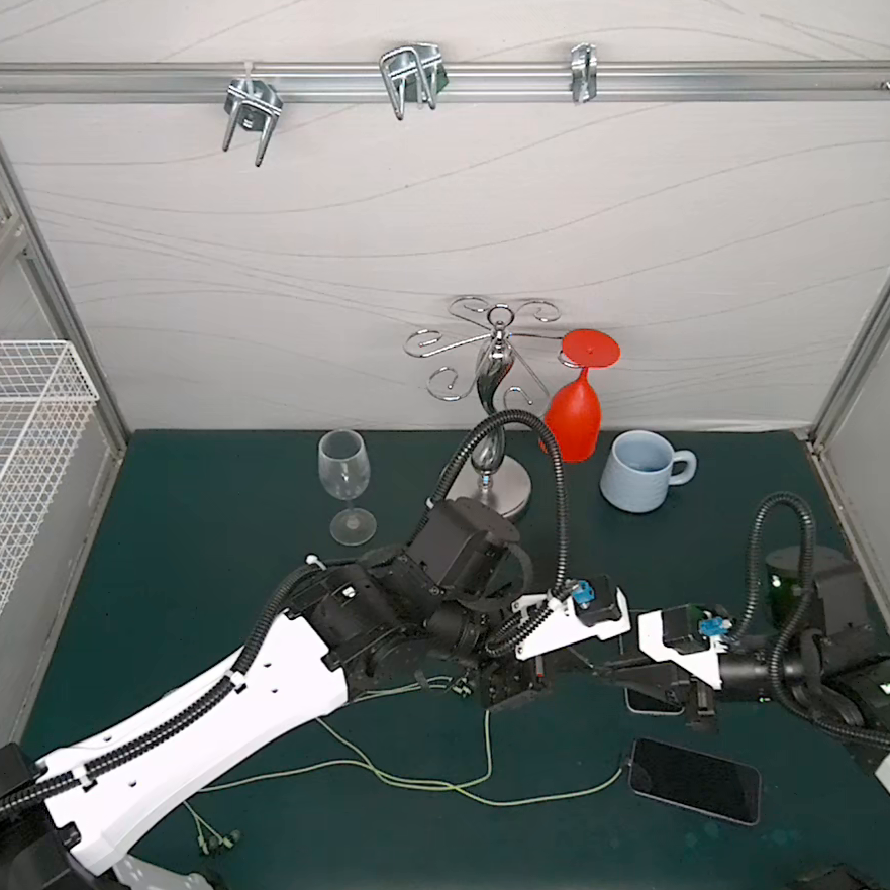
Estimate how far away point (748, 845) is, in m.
0.834
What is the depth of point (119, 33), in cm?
80.1
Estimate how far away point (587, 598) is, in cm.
55.7
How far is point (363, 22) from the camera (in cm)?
80.2
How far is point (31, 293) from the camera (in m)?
1.017
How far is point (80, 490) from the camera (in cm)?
119.6
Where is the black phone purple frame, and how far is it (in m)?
(652, 772), 0.882 m
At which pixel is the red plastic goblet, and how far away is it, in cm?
(573, 413), 98.6 cm
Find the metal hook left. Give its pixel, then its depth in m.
(251, 103), 0.814 m
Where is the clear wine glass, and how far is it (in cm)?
(342, 457), 99.0 cm
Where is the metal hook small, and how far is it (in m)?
(583, 76), 0.799 m
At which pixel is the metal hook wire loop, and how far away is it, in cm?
(409, 75), 78.8 cm
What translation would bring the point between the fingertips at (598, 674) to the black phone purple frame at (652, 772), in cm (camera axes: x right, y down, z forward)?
10.4, 16.2, 19.6
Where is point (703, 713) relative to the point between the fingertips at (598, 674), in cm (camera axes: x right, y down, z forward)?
7.1, 1.5, -7.5
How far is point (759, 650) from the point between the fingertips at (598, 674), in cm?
14.3
